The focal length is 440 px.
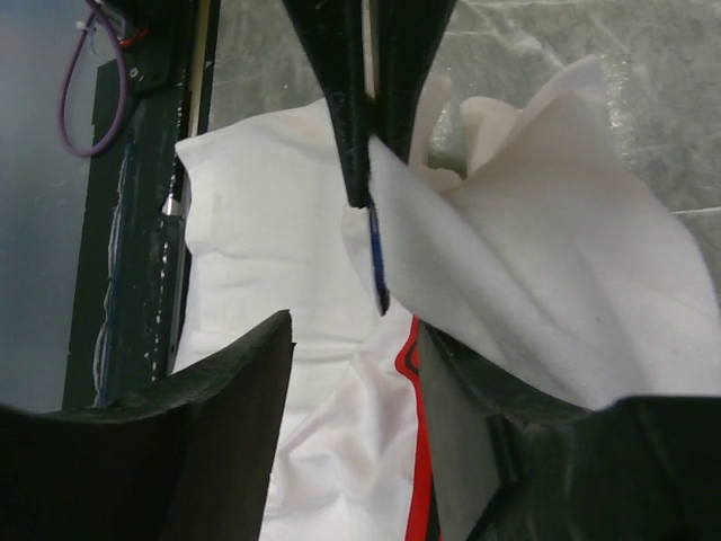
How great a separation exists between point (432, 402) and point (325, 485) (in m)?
0.202

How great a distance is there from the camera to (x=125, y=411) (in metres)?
0.066

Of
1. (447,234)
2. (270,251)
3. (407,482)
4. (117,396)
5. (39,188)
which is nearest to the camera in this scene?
(447,234)

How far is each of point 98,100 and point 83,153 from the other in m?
0.057

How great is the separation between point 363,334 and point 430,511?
0.107m

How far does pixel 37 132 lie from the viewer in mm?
499

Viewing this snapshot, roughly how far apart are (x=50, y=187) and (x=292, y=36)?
12.58 inches

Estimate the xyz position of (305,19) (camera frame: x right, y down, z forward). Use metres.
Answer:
(-0.012, -0.048, 0.085)

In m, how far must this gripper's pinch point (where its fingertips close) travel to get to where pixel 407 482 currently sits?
0.141

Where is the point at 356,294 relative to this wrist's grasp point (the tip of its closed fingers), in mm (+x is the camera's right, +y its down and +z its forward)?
(-3, -1, 140)

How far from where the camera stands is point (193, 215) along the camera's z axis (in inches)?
14.24

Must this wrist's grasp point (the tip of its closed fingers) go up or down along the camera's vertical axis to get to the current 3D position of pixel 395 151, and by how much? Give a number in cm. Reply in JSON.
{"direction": "up", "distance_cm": 4.8}

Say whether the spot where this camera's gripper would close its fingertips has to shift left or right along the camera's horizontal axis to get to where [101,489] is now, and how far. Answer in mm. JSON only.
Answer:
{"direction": "left", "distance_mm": 24}

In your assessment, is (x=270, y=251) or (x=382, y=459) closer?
(x=382, y=459)

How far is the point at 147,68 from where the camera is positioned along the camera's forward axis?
413 millimetres

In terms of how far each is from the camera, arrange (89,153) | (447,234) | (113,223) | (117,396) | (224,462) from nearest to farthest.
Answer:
(224,462)
(447,234)
(117,396)
(113,223)
(89,153)

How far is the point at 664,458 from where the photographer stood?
0.102ft

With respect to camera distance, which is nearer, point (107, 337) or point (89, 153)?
point (107, 337)

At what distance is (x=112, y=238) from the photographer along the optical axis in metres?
0.407

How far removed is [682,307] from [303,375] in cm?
24.0

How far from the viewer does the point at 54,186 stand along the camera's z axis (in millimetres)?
468

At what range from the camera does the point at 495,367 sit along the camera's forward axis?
9.6cm

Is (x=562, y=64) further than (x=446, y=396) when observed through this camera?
Yes

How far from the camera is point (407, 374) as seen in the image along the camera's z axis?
25.1 cm

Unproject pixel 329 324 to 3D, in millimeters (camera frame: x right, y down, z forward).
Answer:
(-27, 37, 296)

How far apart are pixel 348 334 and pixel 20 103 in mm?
525

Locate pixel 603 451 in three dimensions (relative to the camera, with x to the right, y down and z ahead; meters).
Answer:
(0.018, 0.014, 0.034)
